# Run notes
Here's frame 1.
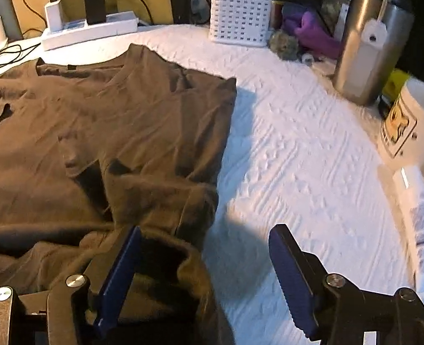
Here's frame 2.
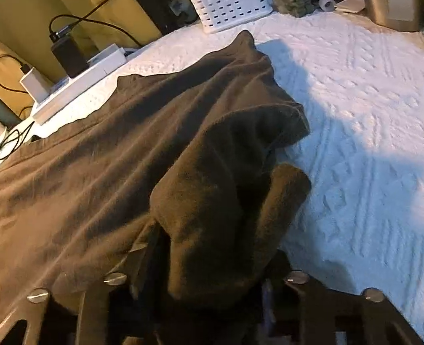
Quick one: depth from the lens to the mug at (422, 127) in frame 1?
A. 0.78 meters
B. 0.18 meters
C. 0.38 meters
B
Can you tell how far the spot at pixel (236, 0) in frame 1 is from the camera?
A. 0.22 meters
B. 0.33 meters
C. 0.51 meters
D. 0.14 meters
B
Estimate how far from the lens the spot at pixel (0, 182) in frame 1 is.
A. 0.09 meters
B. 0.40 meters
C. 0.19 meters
C
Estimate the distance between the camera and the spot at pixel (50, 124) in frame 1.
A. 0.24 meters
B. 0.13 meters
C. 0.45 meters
A
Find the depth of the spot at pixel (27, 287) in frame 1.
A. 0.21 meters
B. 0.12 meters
B
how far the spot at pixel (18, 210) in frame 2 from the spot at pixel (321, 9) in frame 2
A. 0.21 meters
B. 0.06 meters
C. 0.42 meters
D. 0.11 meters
C
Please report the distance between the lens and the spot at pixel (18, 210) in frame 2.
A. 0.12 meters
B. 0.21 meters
B
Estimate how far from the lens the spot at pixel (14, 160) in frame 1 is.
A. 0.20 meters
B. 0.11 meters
A
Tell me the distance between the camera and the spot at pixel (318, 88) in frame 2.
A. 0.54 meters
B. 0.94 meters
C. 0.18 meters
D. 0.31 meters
C
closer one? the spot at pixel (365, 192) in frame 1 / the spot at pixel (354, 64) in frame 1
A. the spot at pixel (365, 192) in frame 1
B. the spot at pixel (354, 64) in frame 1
A
